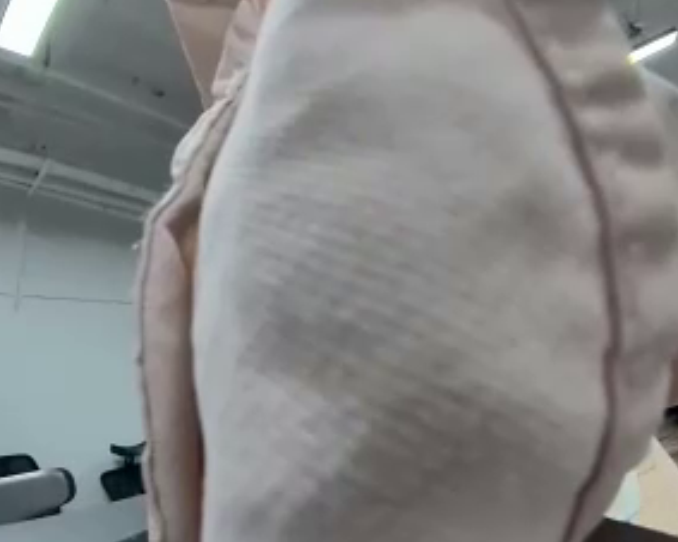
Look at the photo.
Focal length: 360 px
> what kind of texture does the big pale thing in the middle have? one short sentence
it has fine, slightly diagonal ribbed lines across it.
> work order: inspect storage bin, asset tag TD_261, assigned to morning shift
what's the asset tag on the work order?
TD_261
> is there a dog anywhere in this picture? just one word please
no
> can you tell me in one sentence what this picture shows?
a pale pinkish piece of fabric with seams fills most of the view, with a white wall, ceiling lights and some dark chair-like shapes behind it.
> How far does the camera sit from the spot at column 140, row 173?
296.0 cm.
